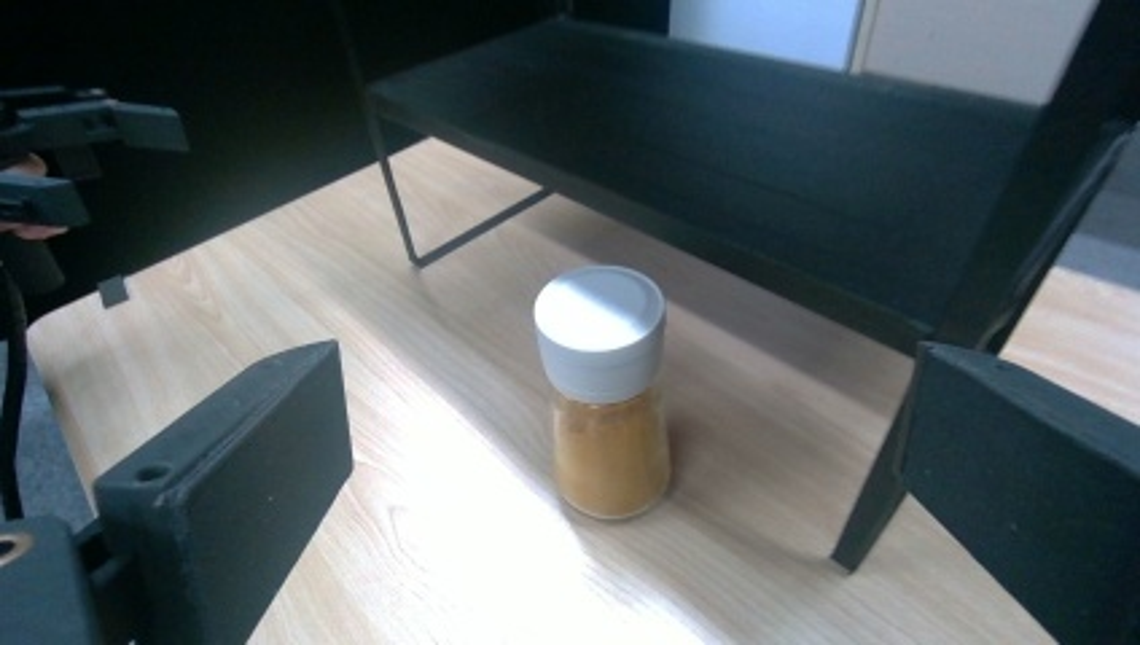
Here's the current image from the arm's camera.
Looking at the white lid at (600,305), how wide is it (inches)? Answer in JSON.
Answer: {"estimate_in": 2.3}
the depth at the white lid at (600,305) (inches)? Answer in JSON.
Answer: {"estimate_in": 11.5}
